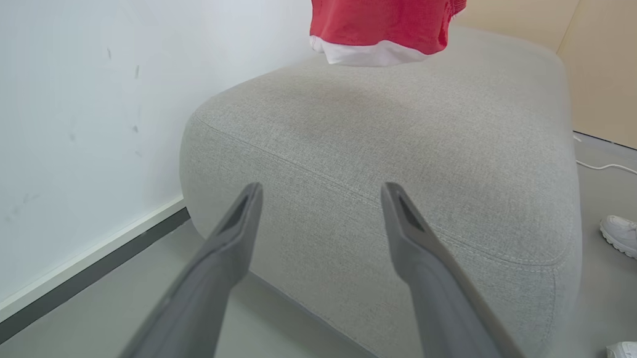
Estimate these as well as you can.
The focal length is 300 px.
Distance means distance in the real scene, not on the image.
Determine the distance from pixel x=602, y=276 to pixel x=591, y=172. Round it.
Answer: 55 centimetres.
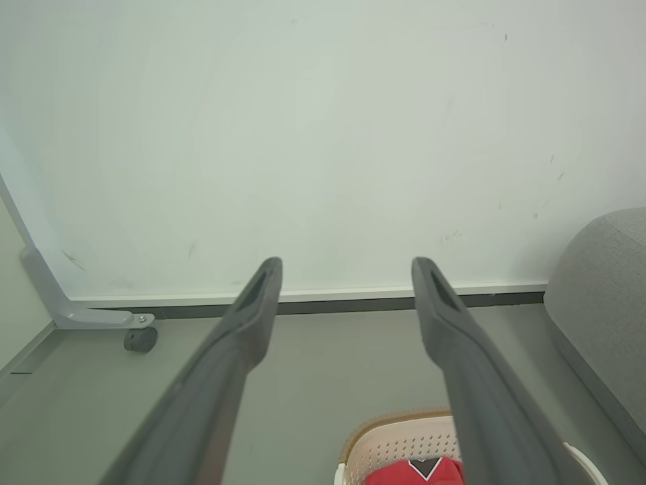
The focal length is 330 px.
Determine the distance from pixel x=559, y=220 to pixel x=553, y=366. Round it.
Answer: 32 centimetres.
